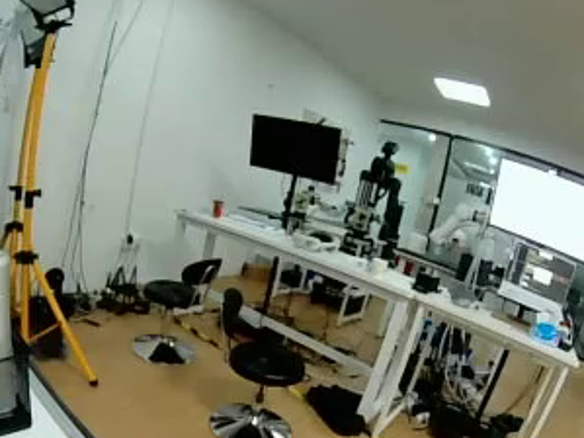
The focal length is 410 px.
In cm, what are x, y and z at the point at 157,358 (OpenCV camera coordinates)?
(-74.0, 75.5, 208.0)

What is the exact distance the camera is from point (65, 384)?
1.59 m

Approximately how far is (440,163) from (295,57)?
2.44m

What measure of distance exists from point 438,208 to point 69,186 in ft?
14.71

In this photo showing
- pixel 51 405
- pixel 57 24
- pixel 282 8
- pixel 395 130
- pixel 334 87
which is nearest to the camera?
pixel 51 405

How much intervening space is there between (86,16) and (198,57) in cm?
102.9

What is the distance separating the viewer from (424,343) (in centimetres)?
230.8

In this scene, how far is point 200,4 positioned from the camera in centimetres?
304.7

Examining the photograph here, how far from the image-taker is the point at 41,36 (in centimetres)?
172.2

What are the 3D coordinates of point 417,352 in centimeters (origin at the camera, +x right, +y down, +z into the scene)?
(79.2, 78.9, 237.6)

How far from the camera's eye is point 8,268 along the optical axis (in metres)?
0.32

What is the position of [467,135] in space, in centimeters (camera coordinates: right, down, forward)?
(241.0, -123.3, 526.5)

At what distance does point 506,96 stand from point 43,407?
477.3 cm

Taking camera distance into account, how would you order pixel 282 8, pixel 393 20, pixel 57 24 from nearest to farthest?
pixel 57 24 → pixel 393 20 → pixel 282 8

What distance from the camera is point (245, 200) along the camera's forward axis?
12.848 feet

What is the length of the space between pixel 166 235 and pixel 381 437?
2253 mm

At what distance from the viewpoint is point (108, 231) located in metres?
2.75

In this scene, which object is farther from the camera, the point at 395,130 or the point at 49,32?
the point at 395,130

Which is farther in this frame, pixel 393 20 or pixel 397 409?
pixel 393 20

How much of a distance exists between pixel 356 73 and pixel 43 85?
4.04 metres

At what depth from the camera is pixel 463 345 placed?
2.69 meters

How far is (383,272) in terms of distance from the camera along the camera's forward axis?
6.552ft
